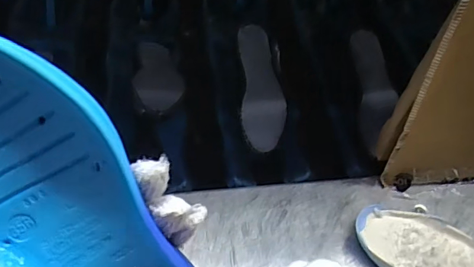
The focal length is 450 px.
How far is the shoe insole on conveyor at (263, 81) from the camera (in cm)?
75.1
